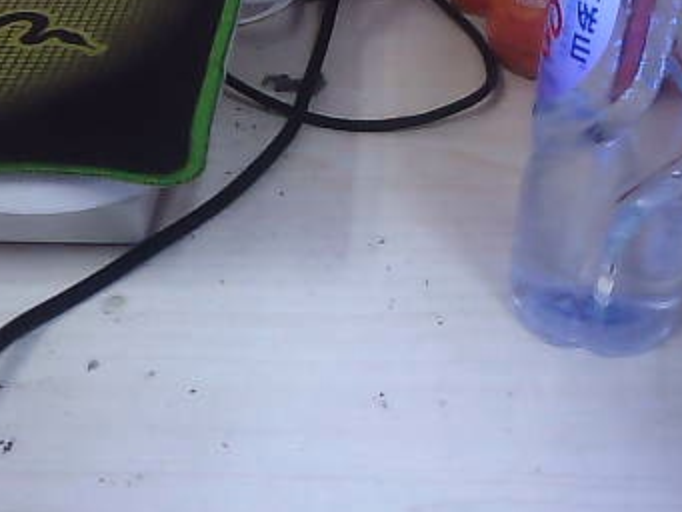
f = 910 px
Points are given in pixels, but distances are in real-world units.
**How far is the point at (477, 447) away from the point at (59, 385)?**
13.3 cm.

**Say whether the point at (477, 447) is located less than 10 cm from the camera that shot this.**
Nope.

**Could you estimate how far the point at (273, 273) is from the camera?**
33.2 cm.

